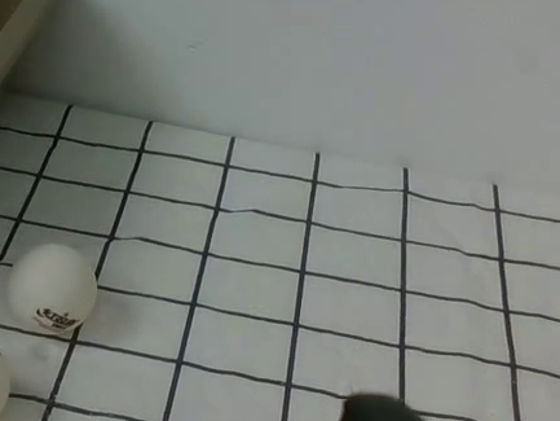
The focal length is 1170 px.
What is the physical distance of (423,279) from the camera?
0.602 metres

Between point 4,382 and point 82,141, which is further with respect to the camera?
point 82,141

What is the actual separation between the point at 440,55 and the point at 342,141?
0.249 ft

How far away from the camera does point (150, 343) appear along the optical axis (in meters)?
0.531

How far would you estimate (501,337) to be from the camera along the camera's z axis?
22.56 inches

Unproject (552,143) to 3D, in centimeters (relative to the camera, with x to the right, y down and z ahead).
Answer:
(14.4, -3.7, 66.3)

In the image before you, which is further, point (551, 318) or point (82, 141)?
point (82, 141)

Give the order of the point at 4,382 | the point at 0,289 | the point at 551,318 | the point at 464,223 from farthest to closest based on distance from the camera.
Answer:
1. the point at 464,223
2. the point at 551,318
3. the point at 0,289
4. the point at 4,382

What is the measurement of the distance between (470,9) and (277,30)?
100 millimetres

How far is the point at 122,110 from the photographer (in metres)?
0.688

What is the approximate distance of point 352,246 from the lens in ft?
2.015

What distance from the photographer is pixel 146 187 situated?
0.632 m

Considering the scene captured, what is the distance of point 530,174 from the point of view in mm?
676

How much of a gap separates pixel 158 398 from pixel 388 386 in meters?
0.103

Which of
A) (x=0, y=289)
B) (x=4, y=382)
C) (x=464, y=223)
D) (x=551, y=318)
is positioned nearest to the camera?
(x=4, y=382)

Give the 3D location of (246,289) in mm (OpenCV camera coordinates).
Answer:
(-16, 38, 573)

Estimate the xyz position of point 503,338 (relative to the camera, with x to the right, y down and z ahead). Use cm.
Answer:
(10.2, 5.9, 57.3)

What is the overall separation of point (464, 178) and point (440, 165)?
0.050 feet

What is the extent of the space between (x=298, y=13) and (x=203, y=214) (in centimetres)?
12.0

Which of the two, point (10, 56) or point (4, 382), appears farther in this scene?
point (10, 56)

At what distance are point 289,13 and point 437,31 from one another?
7.8 centimetres

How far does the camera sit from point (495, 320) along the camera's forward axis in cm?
58.3

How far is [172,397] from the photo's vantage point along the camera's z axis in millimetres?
506
